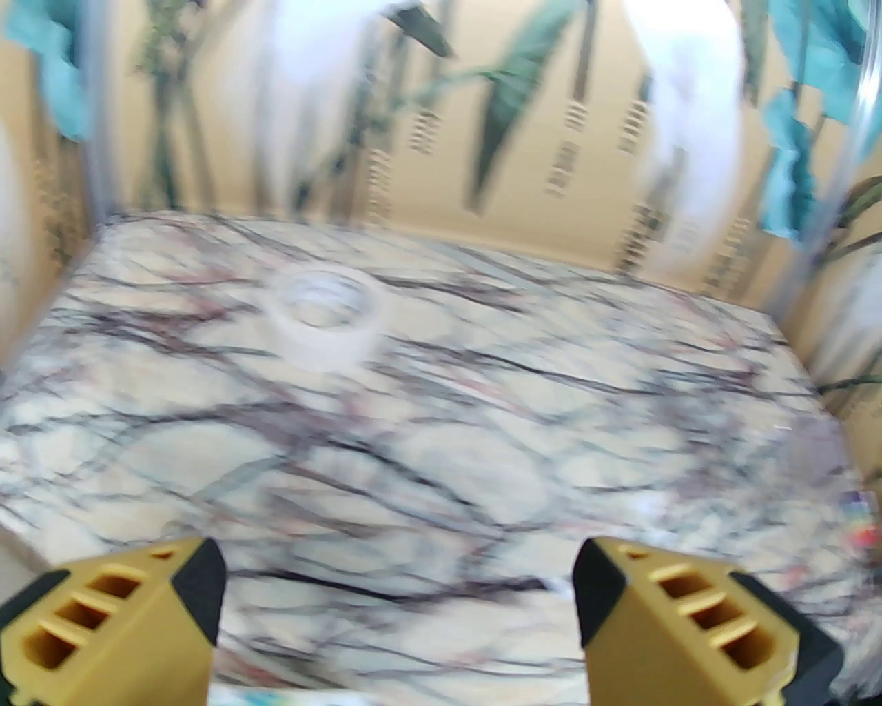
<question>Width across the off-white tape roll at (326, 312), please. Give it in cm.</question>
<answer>About 10.4cm.</answer>
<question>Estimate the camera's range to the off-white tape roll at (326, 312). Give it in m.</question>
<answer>About 0.449m.</answer>
